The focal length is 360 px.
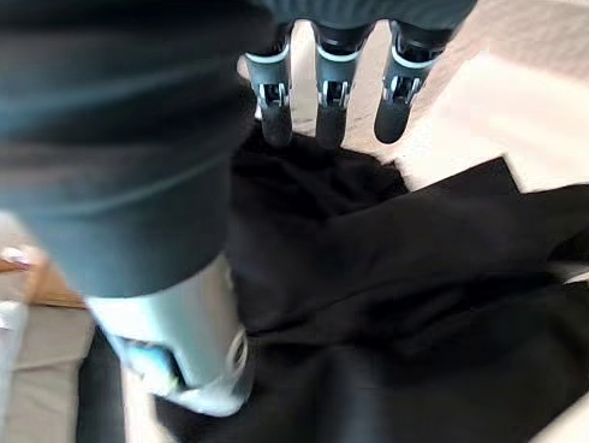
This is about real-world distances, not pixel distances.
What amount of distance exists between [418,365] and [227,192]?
4.70 inches

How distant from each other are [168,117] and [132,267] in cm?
4.1

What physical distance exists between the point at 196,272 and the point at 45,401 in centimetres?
120.9

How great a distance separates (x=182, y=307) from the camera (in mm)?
104

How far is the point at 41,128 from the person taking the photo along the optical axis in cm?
6.3

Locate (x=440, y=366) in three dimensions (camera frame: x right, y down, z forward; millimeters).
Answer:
(65, 65, 159)

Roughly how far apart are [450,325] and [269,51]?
0.144 meters

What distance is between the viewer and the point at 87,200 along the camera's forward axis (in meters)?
0.070

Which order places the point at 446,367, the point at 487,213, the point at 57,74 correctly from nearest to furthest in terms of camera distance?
the point at 57,74 → the point at 446,367 → the point at 487,213

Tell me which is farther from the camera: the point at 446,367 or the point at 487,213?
the point at 487,213

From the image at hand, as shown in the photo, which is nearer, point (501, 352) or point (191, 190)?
point (191, 190)

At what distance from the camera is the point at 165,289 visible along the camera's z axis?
97 mm

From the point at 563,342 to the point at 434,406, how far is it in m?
0.106

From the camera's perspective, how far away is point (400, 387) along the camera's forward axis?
0.149 metres

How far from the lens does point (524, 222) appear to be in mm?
224

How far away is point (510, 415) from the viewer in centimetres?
18.7

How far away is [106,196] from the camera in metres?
0.071

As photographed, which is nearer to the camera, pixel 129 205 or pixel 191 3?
pixel 191 3

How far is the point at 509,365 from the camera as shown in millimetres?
166

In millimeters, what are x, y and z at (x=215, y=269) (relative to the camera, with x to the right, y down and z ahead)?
(-23, 14, 106)

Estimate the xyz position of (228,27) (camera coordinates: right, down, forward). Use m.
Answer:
(-0.011, -0.032, 0.062)

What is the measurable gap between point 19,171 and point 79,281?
36 mm

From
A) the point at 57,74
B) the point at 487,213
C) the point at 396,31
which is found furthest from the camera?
the point at 487,213
